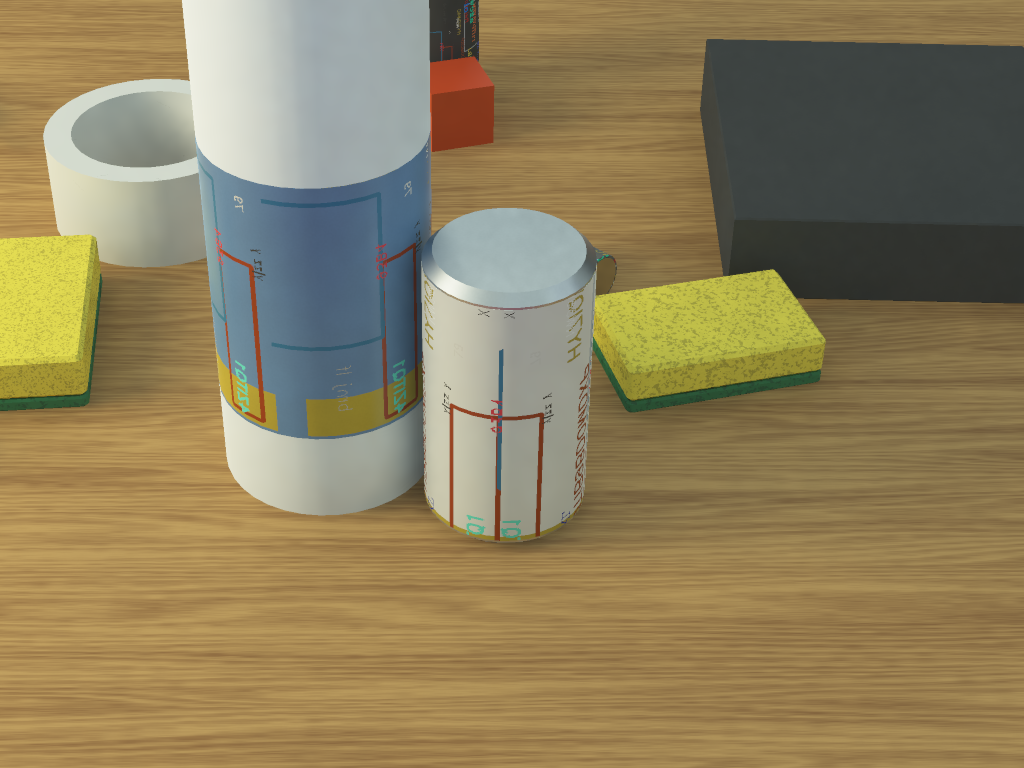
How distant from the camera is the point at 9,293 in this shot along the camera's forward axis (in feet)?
2.706

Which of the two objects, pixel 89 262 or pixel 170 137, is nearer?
pixel 89 262

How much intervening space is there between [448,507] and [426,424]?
0.116ft

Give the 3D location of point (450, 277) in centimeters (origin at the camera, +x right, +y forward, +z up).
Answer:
(-2.2, 67.2, 3.9)

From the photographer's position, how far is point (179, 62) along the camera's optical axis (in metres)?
1.061

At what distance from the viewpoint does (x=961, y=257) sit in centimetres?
86.4

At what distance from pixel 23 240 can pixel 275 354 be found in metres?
0.215

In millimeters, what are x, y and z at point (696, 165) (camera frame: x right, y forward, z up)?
(98, 979, 116)

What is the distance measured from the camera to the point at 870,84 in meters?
0.960

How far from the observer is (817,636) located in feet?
2.297

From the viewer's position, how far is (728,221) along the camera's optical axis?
34.54 inches

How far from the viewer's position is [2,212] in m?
0.929

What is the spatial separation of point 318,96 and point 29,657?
9.28 inches

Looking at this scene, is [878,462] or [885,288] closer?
[878,462]

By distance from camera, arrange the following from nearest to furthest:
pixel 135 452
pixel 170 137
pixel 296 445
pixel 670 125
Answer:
pixel 296 445
pixel 135 452
pixel 170 137
pixel 670 125

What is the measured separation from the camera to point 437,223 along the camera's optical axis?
0.928 m

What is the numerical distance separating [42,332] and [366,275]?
0.627 ft

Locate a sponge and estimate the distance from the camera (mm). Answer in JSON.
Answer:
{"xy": [705, 340], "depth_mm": 811}

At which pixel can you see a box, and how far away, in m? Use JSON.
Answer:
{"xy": [869, 167], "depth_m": 0.892}
